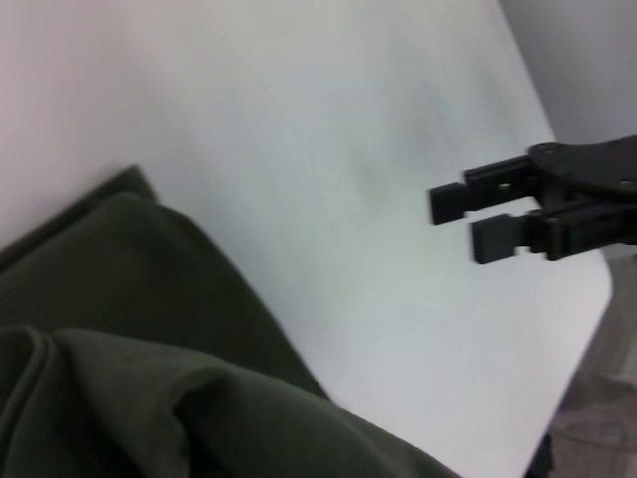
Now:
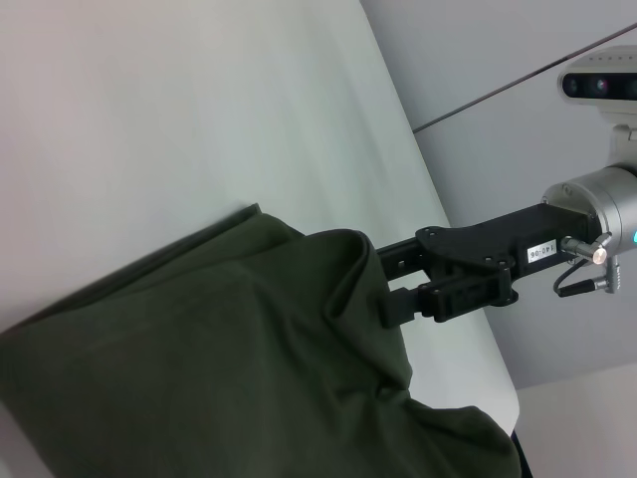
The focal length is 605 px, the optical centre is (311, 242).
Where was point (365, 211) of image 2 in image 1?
[363, 90]
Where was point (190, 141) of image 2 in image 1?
out of view
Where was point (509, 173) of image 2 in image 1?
out of view
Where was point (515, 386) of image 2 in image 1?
[610, 258]
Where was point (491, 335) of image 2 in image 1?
hidden
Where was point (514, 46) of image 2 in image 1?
out of view
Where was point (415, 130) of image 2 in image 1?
out of view
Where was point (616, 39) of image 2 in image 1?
out of view
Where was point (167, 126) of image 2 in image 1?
out of view
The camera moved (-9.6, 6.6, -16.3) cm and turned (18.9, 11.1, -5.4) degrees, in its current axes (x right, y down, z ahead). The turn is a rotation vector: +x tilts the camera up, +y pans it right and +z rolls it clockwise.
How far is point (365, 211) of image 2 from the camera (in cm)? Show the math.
Match in image 1: (363, 90)
Lens distortion: small
With the camera's turn undone = (363, 90) rotated by (-18.9, -11.1, 5.4) degrees = (249, 293)
Shift in x = 249 - 365 = -116 px
Pixels from centre = 249 - 311 = -62 px
Depth = (focal length · move right - pixels from centre · move ahead) / shift = (605 · (-9.6) - (-62) · (-16.3)) / (-116) = (-5808 - 1010.6) / (-116) = -6818.6 / (-116) = 58.8 cm
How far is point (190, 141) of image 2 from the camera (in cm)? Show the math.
Match in image 1: out of view, so can't triangulate
Estimated depth ≈ 38.5 cm
